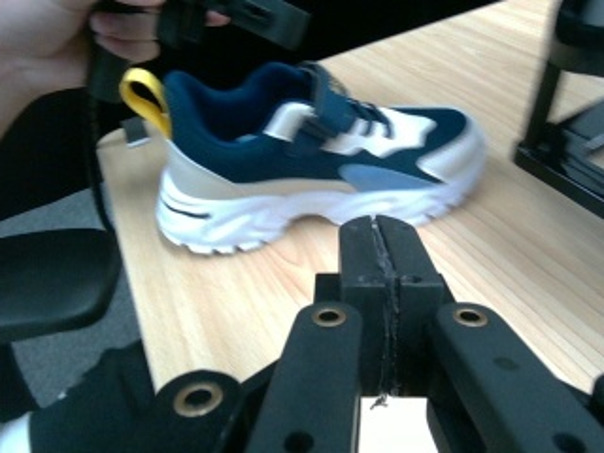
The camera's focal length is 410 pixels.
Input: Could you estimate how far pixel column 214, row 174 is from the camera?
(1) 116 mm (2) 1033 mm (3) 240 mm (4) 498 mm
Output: (3) 240 mm
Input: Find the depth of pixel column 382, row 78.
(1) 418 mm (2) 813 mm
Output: (1) 418 mm
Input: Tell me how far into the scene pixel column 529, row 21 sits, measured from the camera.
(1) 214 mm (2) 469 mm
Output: (2) 469 mm
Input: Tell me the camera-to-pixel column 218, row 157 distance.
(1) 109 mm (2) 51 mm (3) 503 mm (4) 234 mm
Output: (4) 234 mm
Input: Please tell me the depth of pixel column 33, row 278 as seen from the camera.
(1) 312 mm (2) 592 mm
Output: (1) 312 mm
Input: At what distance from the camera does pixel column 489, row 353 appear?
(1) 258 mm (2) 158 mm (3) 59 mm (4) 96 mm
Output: (3) 59 mm
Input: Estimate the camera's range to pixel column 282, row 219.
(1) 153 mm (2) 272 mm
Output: (2) 272 mm
